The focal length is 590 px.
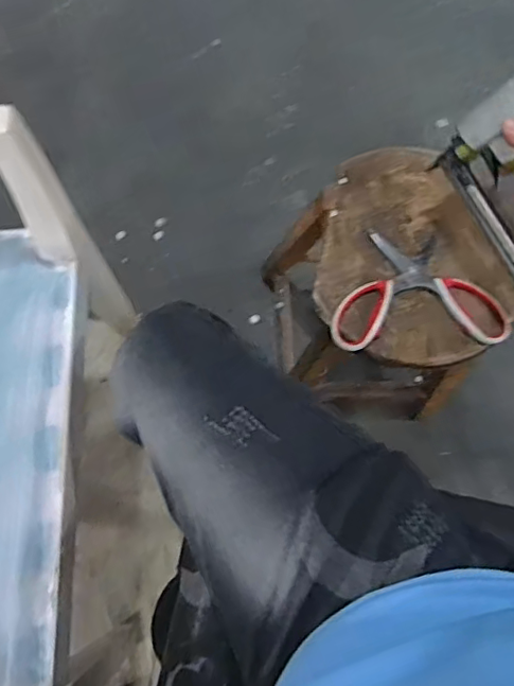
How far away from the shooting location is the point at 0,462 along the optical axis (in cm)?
61.0

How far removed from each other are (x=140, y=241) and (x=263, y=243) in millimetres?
245

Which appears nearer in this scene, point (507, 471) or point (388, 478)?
point (388, 478)

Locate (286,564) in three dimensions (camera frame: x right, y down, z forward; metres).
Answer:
(0.024, 0.178, 0.490)

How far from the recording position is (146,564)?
1.002 meters

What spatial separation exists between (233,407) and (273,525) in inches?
4.00

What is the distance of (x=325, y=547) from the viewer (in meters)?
0.478

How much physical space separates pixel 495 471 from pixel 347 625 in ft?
2.237

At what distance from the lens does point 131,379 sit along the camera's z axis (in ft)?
1.847

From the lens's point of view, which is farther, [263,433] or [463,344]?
[463,344]

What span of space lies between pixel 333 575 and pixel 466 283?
353 mm

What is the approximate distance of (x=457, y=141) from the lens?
58.8cm

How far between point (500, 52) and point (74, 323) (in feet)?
4.064

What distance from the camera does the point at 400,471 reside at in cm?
49.5

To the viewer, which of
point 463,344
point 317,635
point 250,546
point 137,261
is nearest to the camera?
point 317,635

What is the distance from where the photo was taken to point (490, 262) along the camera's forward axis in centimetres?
67.6

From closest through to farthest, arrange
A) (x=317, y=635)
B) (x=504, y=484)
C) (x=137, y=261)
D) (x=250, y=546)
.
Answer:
(x=317, y=635) → (x=250, y=546) → (x=504, y=484) → (x=137, y=261)

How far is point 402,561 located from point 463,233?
15.37 inches

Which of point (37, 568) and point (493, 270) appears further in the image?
point (493, 270)

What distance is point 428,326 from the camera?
0.660 m

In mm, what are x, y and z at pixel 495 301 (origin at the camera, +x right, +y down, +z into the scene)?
(263, -46, 657)

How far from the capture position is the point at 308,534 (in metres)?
0.484

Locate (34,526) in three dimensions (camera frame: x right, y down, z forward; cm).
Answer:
(-22.0, 18.0, 59.3)
